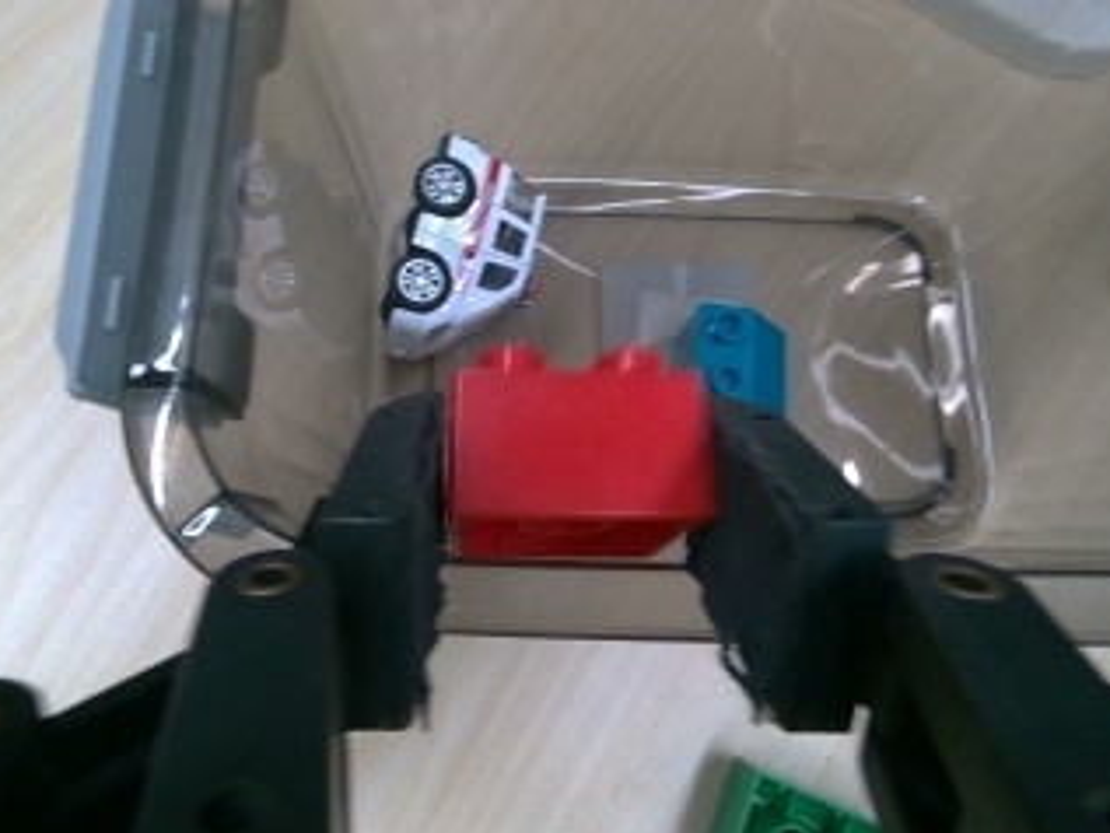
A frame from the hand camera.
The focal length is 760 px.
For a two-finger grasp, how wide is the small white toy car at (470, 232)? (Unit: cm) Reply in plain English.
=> Measured across, the small white toy car at (470, 232) comes to 3.8 centimetres.
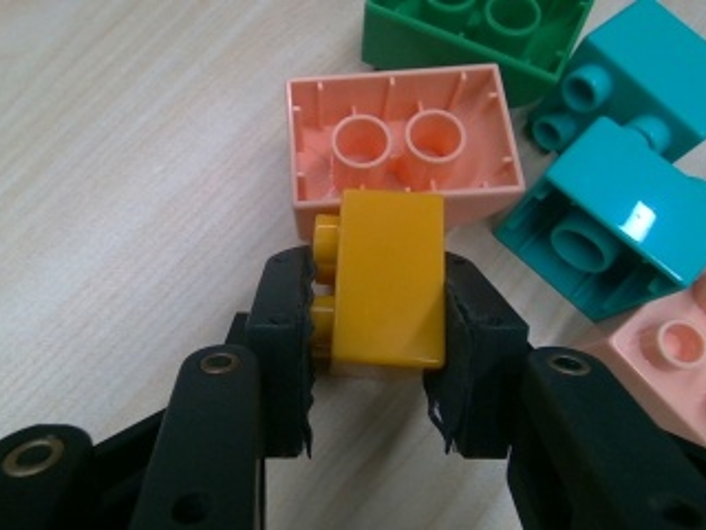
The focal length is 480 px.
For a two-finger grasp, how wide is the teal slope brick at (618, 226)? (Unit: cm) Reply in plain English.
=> Measured across, the teal slope brick at (618, 226) comes to 3.1 centimetres.
